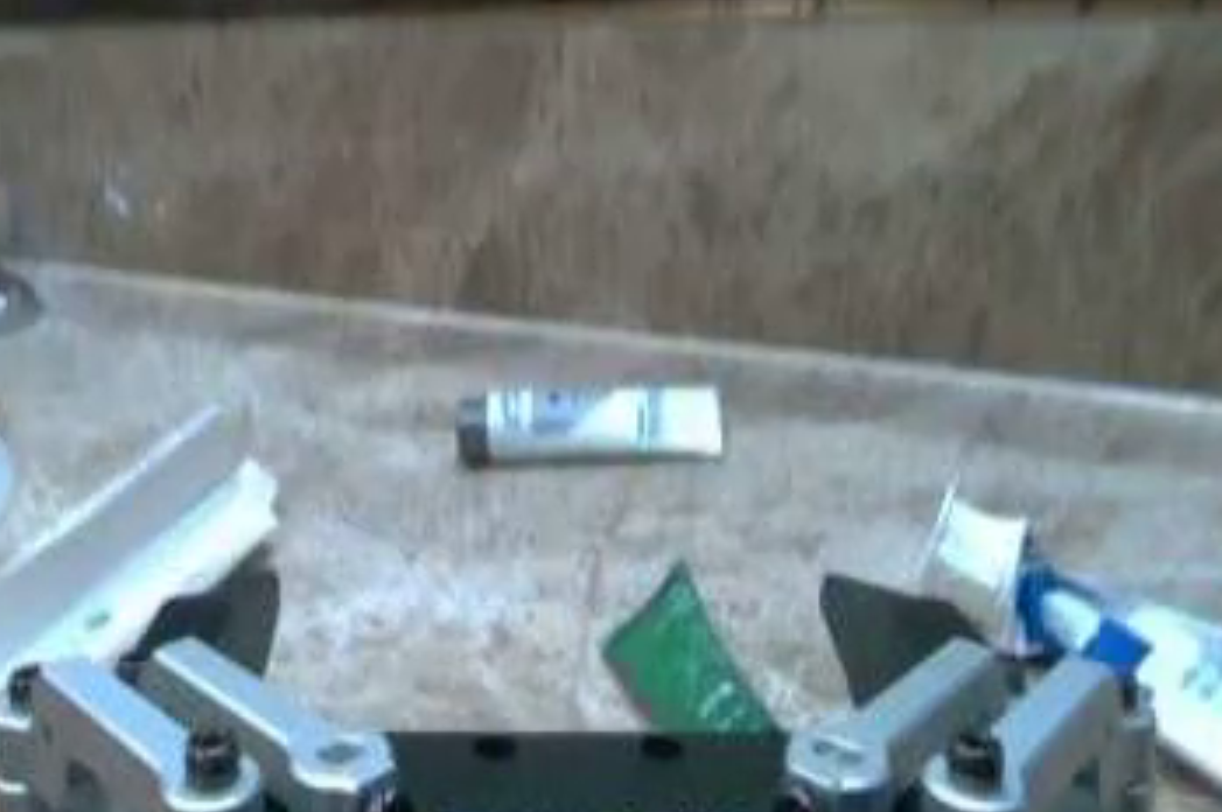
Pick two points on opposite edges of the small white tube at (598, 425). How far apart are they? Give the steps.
Actual span: about 10.4 cm
Edges: (484, 425), (723, 425)
Apparent span = 723 - 484 = 239 px
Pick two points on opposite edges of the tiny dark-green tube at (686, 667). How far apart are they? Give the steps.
Actual span: about 3.5 cm
Edges: (631, 699), (726, 646)
Apparent span = sqrt((726 - 631)^2 + (699 - 646)^2) = 109 px
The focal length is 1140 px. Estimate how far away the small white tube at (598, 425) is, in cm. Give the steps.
Depth = focal length * actual span / apparent span = 1140 * 10.4 / 239 = 49.6 cm
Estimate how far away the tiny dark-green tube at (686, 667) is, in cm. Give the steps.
Depth = focal length * actual span / apparent span = 1140 * 3.5 / 109 = 36.6 cm
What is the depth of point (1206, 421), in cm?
45.4
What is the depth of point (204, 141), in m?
0.692
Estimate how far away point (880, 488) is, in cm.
45.2
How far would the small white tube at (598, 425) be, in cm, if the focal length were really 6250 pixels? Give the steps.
Depth = focal length * actual span / apparent span = 6250 * 10.4 / 239 = 272.0 cm
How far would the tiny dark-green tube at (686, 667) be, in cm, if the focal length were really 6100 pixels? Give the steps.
Depth = focal length * actual span / apparent span = 6100 * 3.5 / 109 = 195.9 cm
